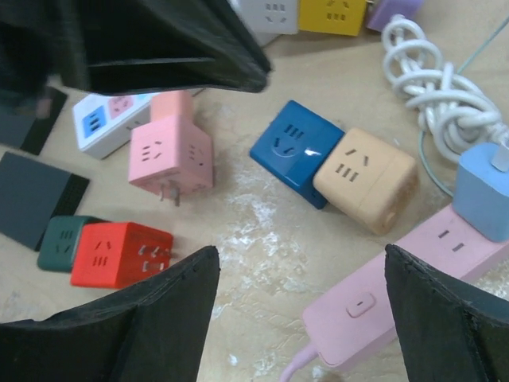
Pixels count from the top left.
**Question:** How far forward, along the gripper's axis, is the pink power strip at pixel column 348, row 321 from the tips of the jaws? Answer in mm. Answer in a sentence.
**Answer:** In the gripper's forward direction, the gap from the tips to the pink power strip at pixel column 348, row 321 measures 7 mm.

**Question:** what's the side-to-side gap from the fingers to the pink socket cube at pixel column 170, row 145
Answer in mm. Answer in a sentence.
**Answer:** The TCP must translate sideways to align with the pink socket cube at pixel column 170, row 145, by 122 mm to the left.

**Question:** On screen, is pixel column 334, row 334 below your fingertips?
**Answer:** Yes.

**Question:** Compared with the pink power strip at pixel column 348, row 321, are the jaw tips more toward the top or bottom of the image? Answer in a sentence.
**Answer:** The jaw tips are nearer the top of the image than the pink power strip at pixel column 348, row 321.

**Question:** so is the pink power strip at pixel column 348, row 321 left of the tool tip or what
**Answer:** No.

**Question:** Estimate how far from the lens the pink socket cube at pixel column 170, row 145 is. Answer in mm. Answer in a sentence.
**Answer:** The camera's distance to the pink socket cube at pixel column 170, row 145 comes out to 318 mm.

